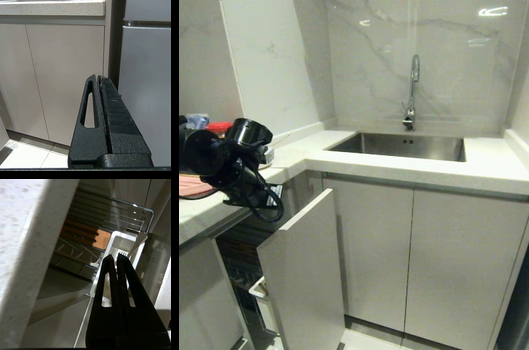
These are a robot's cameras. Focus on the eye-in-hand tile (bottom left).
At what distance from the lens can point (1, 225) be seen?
133mm

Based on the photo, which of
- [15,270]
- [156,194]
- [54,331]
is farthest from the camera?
[156,194]

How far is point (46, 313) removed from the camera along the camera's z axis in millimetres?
272

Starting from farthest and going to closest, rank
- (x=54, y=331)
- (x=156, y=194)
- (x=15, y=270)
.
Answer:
(x=156, y=194)
(x=54, y=331)
(x=15, y=270)

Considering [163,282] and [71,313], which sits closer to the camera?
[163,282]

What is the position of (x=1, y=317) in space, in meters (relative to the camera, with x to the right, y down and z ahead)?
(-0.067, 0.043, 0.130)

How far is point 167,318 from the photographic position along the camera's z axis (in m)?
0.144

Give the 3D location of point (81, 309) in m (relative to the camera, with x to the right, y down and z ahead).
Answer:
(-0.013, 0.135, 0.467)

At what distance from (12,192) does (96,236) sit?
288mm

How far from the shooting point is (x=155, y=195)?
44.5 centimetres

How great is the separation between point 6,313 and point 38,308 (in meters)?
0.122

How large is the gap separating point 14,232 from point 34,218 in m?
0.019

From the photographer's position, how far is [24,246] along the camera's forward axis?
128 mm

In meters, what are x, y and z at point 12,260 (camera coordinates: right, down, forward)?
(-0.057, -0.003, 0.128)

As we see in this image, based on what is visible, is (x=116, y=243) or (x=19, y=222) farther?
(x=116, y=243)

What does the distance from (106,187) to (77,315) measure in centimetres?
35.7

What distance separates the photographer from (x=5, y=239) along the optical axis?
0.430ft

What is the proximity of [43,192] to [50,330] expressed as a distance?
0.252 metres

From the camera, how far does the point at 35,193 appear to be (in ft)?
0.415

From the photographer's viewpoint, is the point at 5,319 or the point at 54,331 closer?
the point at 5,319

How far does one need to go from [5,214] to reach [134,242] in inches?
11.99

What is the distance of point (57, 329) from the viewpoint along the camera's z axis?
0.333 m

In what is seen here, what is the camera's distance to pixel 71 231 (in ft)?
1.405
